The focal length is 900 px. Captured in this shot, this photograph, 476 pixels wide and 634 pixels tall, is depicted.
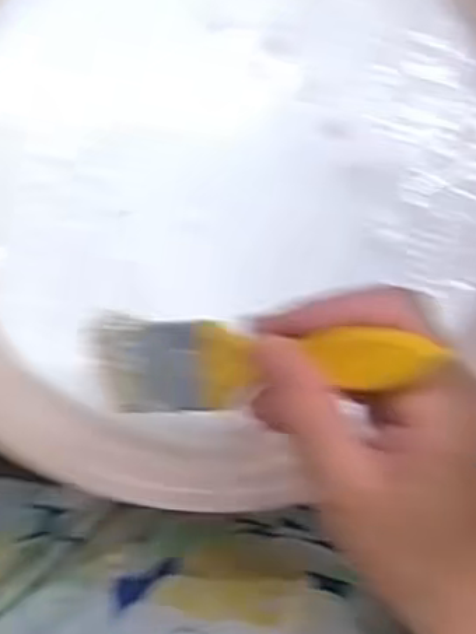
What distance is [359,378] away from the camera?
294mm

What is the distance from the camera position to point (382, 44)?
1.426ft

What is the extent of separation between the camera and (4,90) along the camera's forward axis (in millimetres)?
446

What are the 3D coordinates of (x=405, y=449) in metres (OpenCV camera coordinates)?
(0.055, 0.044, 0.290)

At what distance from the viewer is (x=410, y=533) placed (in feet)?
0.980

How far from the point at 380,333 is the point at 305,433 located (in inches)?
1.81

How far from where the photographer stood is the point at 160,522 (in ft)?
1.659

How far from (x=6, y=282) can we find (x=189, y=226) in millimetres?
92

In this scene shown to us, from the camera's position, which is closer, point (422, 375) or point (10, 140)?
point (422, 375)

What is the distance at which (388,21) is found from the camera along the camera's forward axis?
17.12 inches

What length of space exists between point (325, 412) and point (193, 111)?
0.203 m

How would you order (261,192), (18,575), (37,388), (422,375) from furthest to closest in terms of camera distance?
1. (18,575)
2. (261,192)
3. (37,388)
4. (422,375)

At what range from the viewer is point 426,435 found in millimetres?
288

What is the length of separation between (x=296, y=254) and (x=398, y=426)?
170 millimetres

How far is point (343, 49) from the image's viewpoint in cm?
43.9

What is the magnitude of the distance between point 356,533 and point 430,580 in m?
0.031

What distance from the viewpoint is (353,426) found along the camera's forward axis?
0.975ft

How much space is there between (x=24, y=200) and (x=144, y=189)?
5.7 cm

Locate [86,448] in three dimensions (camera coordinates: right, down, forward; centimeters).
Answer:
(-6.4, 5.7, 39.4)

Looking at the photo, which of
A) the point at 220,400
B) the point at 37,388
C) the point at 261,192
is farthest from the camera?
the point at 261,192

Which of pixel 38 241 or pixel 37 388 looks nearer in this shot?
pixel 37 388

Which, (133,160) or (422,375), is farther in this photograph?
(133,160)

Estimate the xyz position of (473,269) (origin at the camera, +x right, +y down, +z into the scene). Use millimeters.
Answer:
(110, -22, 412)
